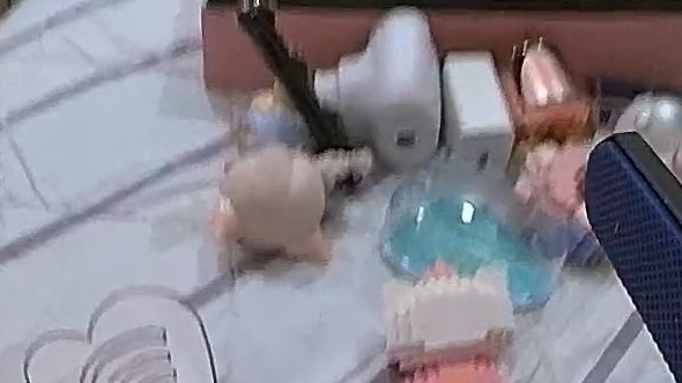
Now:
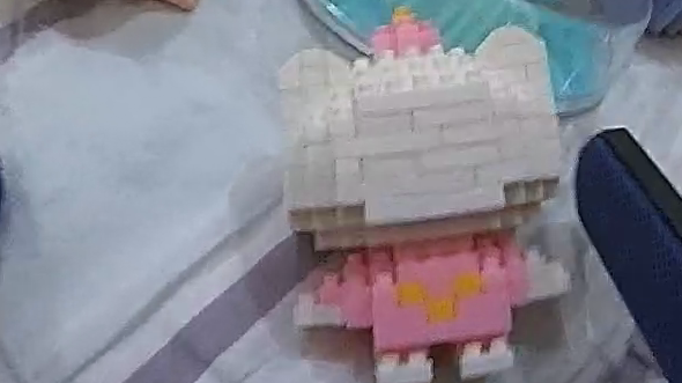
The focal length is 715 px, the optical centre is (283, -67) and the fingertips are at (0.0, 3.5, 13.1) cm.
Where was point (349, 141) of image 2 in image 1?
[416, 315]
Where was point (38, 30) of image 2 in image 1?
[245, 273]
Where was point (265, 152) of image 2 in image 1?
[372, 328]
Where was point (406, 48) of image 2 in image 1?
[440, 276]
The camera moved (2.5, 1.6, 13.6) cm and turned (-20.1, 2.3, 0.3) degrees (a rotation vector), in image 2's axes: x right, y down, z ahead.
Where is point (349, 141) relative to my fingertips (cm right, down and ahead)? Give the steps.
Same point in image 1: (416, 315)
Lens distortion: too large to triangulate
Estimated depth ≈ 9.7 cm
Right of the camera = (x − centre x) × depth ÷ focal length = (349 − 283) × 9.7 ÷ 715 = 0.9 cm
Down from the camera = (y − centre y) × depth ÷ focal length = (141 − (-67)) × 9.7 ÷ 715 = 2.8 cm
From the fingertips = (right, down, depth) − fingertips = (0.9, 2.8, 9.7) − (0.0, 3.5, 13.1) = (0.9, -0.7, -3.4) cm
Between the fingers? maybe
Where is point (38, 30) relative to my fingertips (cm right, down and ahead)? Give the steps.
Same point in image 1: (245, 273)
Lens distortion: large, but it mostly cancels out here
With the camera's turn undone = (245, 273) rotated by (20.1, -2.3, -0.3) degrees = (222, 0)
Disparity in x = 222 − 38 = 184 px
Pixels from centre = 222 − 283 = -61 px
Depth = (focal length × move right − pixels from centre × move ahead) ÷ disparity = (715 × 2.5 − (-61) × 13.6) ÷ 184 = (1787.5 − (-829.6)) ÷ 184 = 2617.1 ÷ 184 = 14.2 cm
Right of the camera ≈ -5.1 cm
Down from the camera ≈ 2.0 cm
From the fingertips = (right, down, depth) − fingertips = (-5.1, 2.0, 14.2) − (0.0, 3.5, 13.1) = (-5.1, -1.5, 1.1) cm
Between the fingers? no
